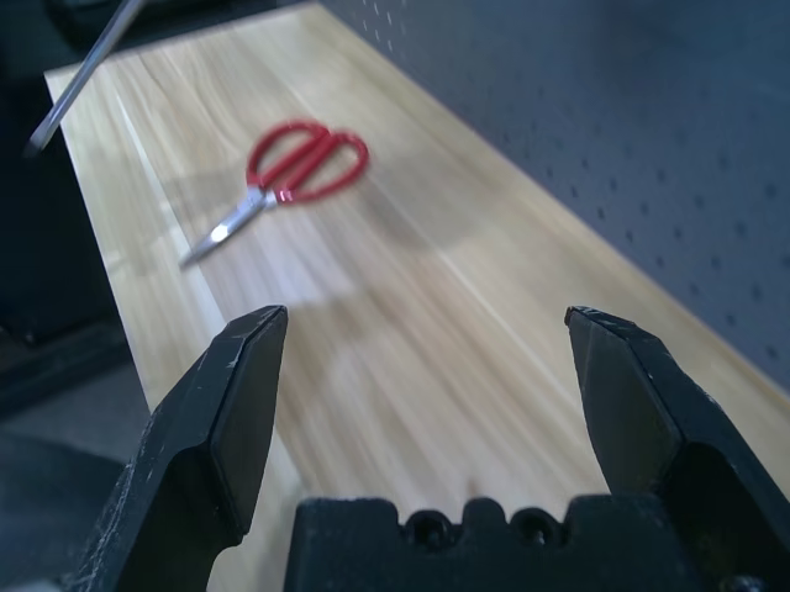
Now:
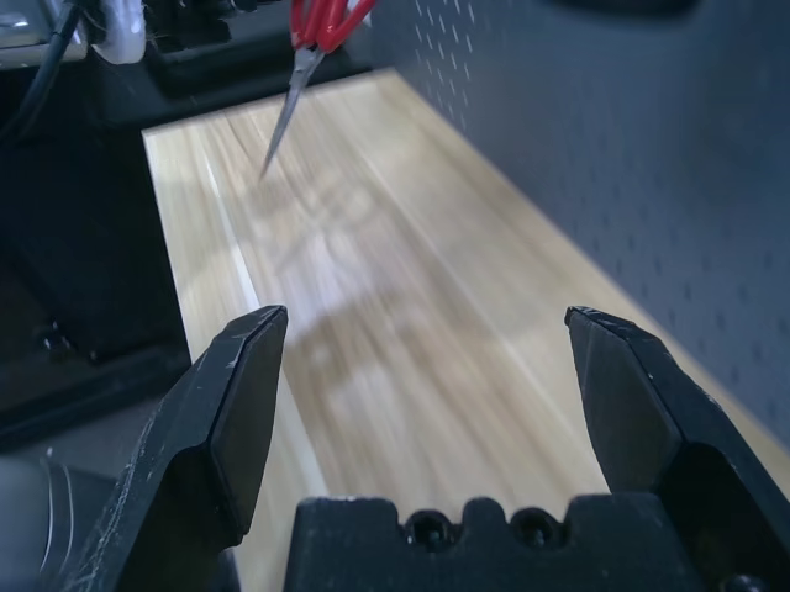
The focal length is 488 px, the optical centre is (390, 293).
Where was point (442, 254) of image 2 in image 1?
[375, 177]
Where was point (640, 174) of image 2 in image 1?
[562, 68]
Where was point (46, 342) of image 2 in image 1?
out of view
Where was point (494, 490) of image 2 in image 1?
[436, 392]
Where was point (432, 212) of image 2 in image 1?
[363, 137]
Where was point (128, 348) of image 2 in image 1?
[68, 327]
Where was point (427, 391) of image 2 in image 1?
[366, 307]
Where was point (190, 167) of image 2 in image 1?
[102, 108]
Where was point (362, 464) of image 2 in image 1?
[302, 381]
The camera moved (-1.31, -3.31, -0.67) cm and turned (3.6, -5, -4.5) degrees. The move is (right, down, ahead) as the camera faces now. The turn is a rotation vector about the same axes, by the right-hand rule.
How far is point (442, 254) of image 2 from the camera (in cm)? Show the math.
In image 1: (375, 177)
Lens distortion: small
Corrected for the turn = (375, 177) rotated by (-3.6, 5, 4.5) degrees = (425, 210)
Disparity in y = 210 − 254 = -44 px
Pixels from centre = 210 − 293 = -83 px
Depth = (focal length × move down − pixels from centre × move ahead) ÷ disparity = (488 × (-3.31) − (-83) × (-0.67)) ÷ (-44) = (-1615.28 − 55.61) ÷ (-44) = -1670.89 ÷ (-44) = 38.0 cm
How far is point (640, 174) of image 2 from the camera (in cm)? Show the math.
In image 1: (562, 68)
Lens distortion: small
Corrected for the turn = (562, 68) rotated by (-3.6, 5, 4.5) degrees = (623, 113)
Disparity in y = 113 − 174 = -61 px
Pixels from centre = 113 − 293 = -180 px
Depth = (focal length × move down − pixels from centre × move ahead) ÷ disparity = (488 × (-3.31) − (-180) × (-0.67)) ÷ (-61) = (-1615.28 − 120.6) ÷ (-61) = -1735.88 ÷ (-61) = 28.5 cm
